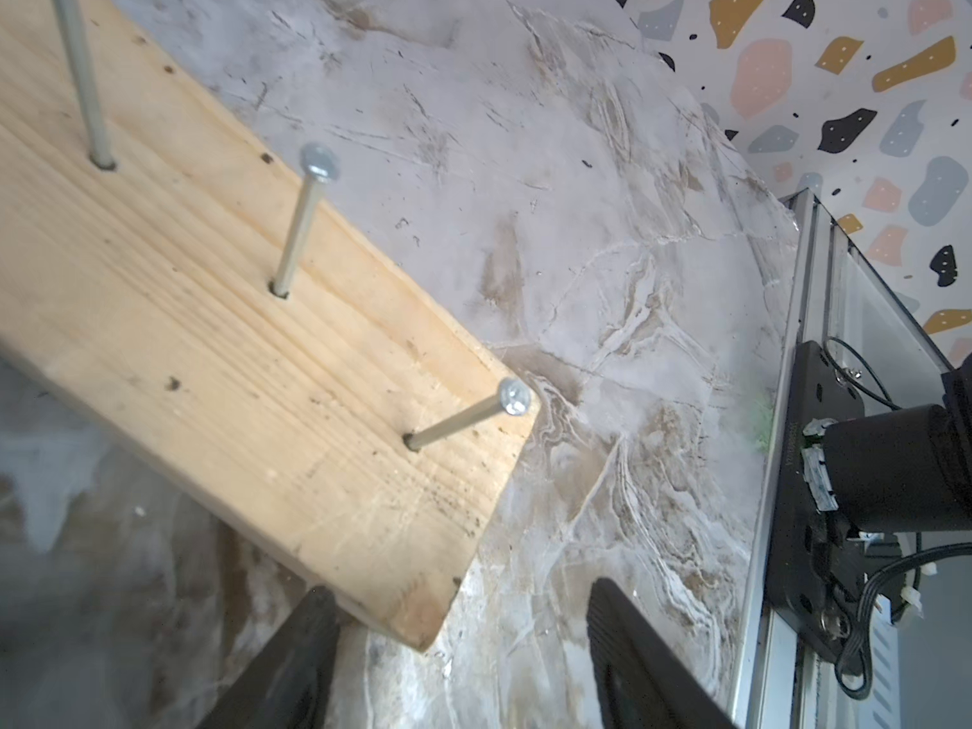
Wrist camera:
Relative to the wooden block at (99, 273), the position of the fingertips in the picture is lower.
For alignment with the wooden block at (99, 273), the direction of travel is left.
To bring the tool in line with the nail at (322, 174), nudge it left.
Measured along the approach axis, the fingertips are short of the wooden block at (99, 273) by 3.2cm.
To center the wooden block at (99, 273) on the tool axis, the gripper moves 8.1cm left and 6.0cm up.
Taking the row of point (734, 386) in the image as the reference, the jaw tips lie below it.
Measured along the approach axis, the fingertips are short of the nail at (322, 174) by 2.2cm.
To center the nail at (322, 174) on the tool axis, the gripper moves 2.6cm left and 8.1cm up.
